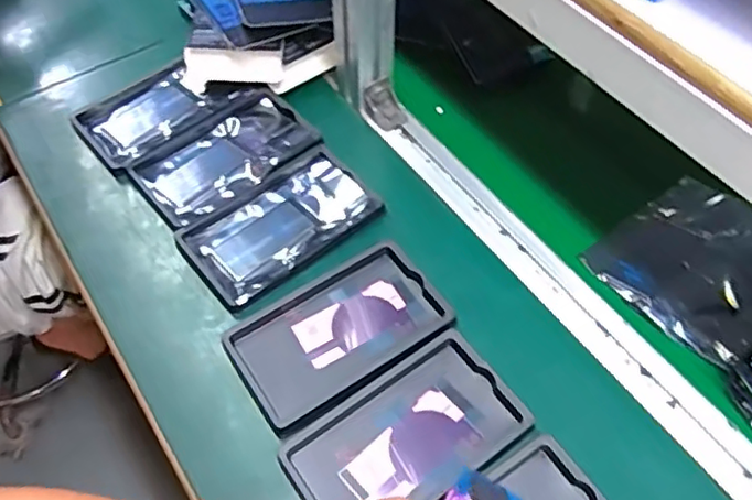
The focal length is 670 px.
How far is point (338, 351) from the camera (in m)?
0.51
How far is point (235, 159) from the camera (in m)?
0.61
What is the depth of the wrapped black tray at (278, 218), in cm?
57.4
